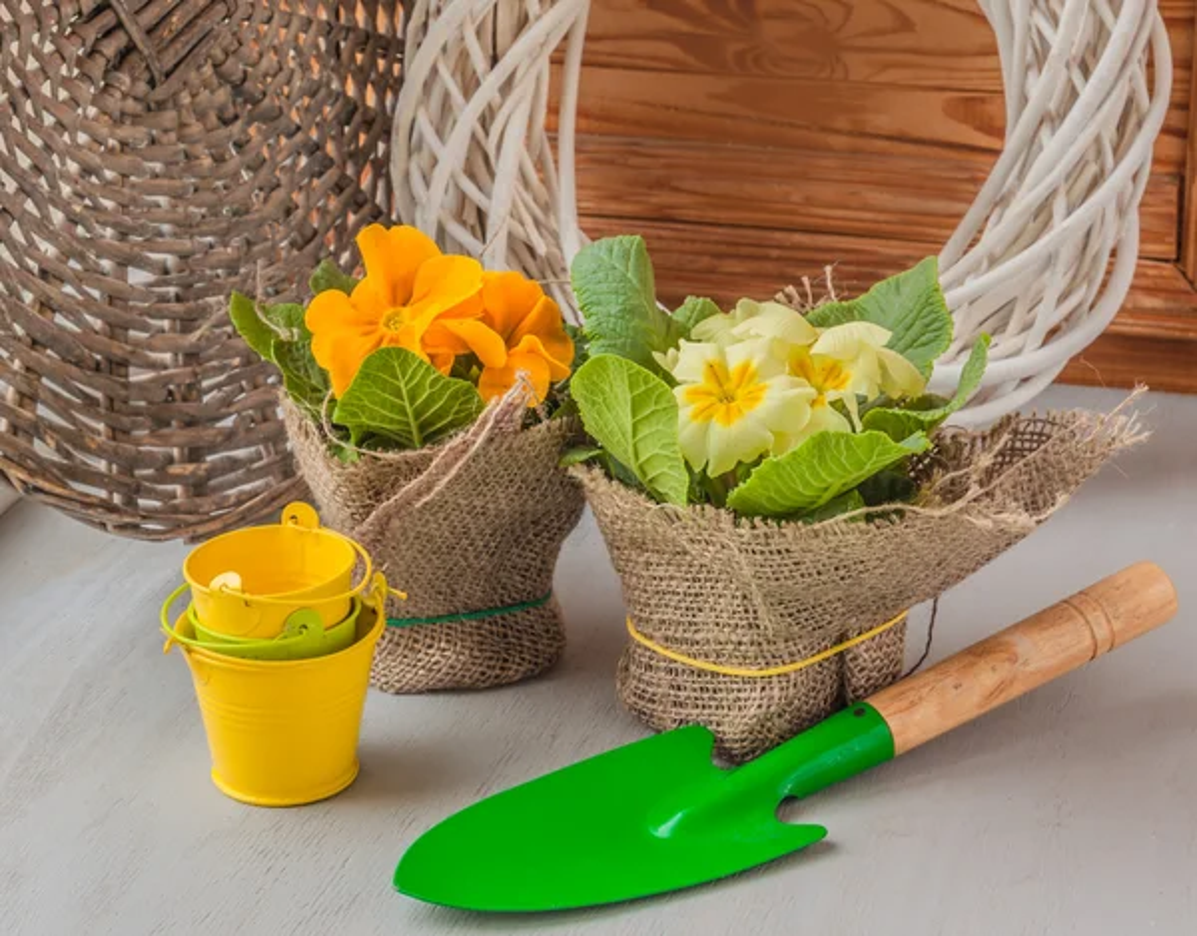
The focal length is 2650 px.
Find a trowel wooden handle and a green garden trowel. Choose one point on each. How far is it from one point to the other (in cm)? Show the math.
Trowel wooden handle: pixel (1028, 655), depth: about 82.5 cm
Green garden trowel: pixel (737, 809), depth: about 78.7 cm
Gap across the image: about 10.2 cm
Depth gap = 82.5 - 78.7 = 3.8 cm
Total distance = sqrt(gap across the image^2 + depth gap^2) = sqrt(10.2^2 + 3.8^2) = 10.9 cm
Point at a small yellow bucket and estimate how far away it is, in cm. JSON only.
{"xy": [286, 715], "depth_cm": 78.5}
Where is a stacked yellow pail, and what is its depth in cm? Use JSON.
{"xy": [282, 655], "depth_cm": 77.9}
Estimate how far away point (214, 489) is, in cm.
95.4
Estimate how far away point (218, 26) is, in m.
0.93
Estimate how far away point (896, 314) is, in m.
0.81
